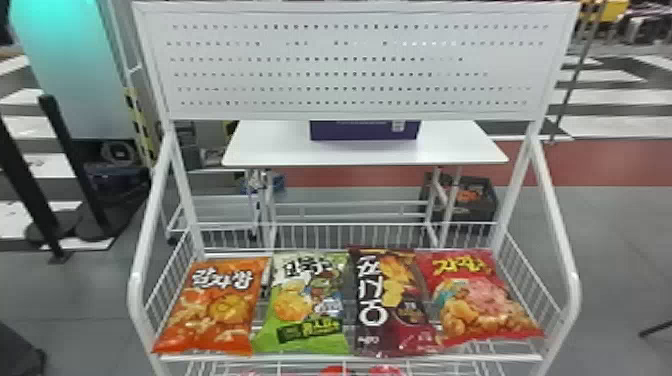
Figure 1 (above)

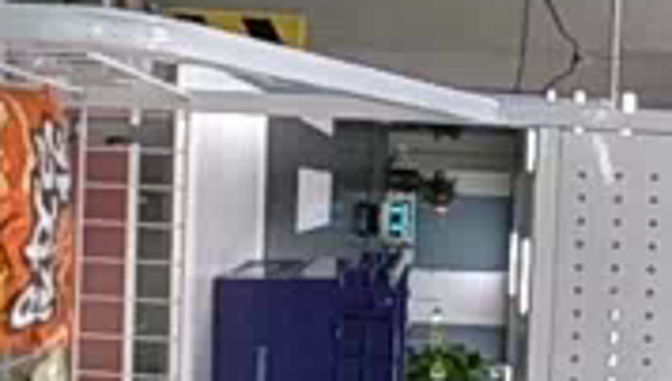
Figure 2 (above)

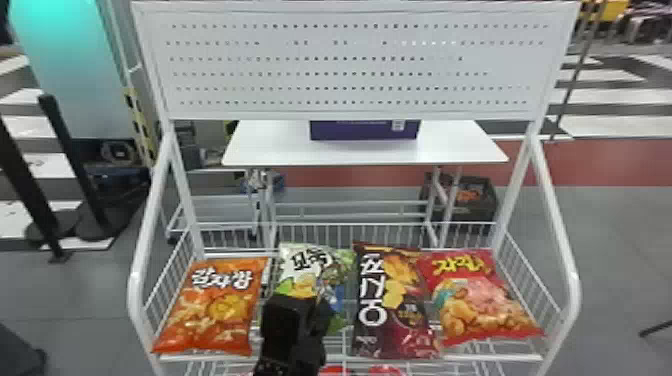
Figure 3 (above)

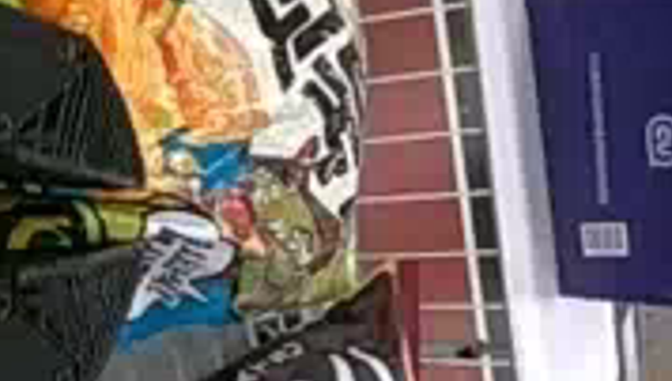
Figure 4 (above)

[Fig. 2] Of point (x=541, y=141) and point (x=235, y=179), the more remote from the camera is point (x=235, y=179).
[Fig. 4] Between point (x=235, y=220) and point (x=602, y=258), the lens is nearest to point (x=235, y=220).
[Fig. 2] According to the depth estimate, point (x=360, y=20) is 225 cm from the camera.
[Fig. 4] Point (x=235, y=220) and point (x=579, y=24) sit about 97 cm from each other.
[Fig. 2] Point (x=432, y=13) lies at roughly 223 cm from the camera.
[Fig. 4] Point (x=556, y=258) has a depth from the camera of 123 cm.
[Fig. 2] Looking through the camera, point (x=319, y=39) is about 227 cm away.
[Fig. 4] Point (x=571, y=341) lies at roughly 129 cm from the camera.
